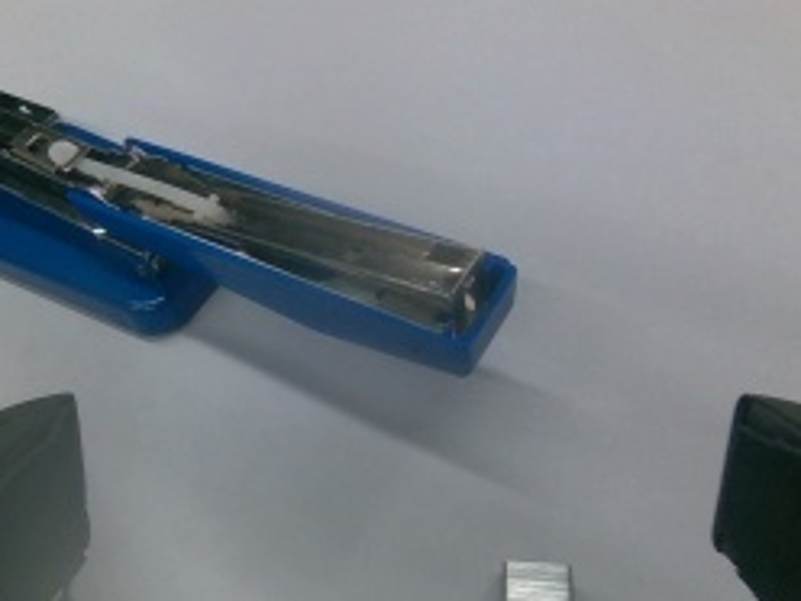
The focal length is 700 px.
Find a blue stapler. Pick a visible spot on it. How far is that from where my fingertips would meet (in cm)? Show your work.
Where the fingertips would meet: at (390, 427), depth ≈ 11.2 cm
Blue stapler: at (124, 224), depth ≈ 17.4 cm
Ahead = object depth - fingertip depth = 17.4 - 11.2 = 6.2 cm
Right of the fingertips ≈ -6.1 cm
Down from the fingertips ≈ -4.6 cm
Distance = √(ahead² + right² + down²) = √(6.2² + (-6.1)² + (-4.6)²) = 9.8 cm
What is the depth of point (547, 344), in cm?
16.9
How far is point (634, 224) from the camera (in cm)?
18.5
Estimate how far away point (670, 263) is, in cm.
17.6
